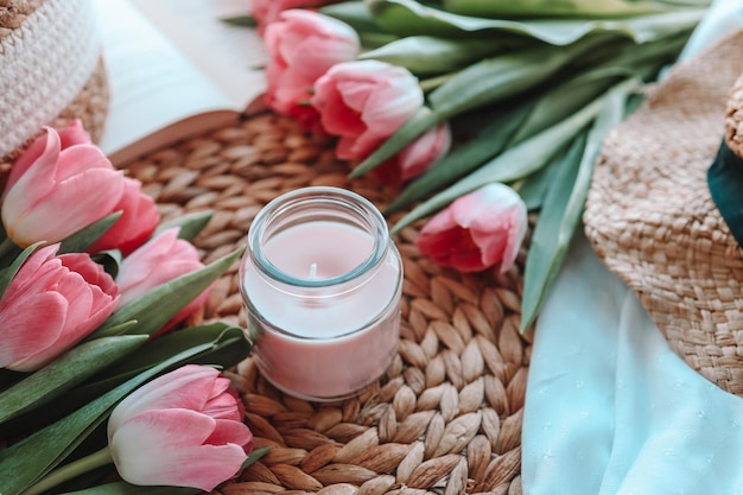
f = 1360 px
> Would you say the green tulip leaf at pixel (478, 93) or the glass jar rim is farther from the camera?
green tulip leaf
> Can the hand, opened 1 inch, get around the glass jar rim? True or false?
false
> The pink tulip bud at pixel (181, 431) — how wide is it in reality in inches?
1.7
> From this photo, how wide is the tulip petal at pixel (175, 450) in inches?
1.1
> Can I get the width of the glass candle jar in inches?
2.6
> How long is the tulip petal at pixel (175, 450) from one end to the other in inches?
2.0
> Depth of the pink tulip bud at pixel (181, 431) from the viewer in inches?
19.7
